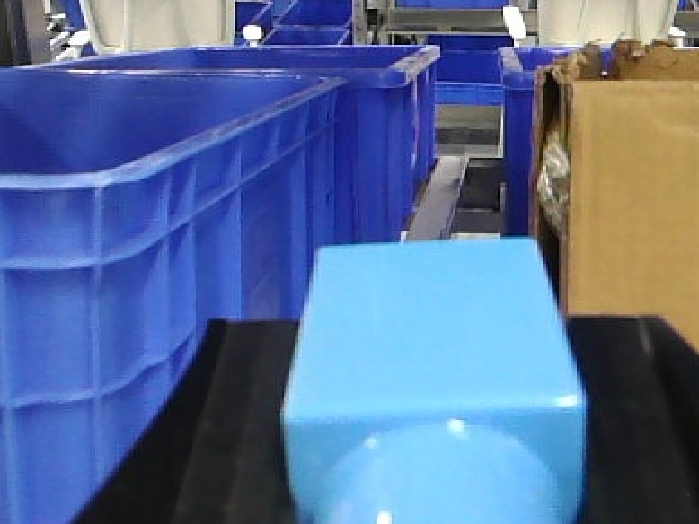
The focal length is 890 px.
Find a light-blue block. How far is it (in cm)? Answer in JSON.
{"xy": [437, 404], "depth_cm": 8.5}
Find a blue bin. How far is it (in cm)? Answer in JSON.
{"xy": [45, 264], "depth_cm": 29.3}
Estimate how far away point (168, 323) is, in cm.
34.6
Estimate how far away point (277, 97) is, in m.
0.70
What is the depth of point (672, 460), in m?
0.09
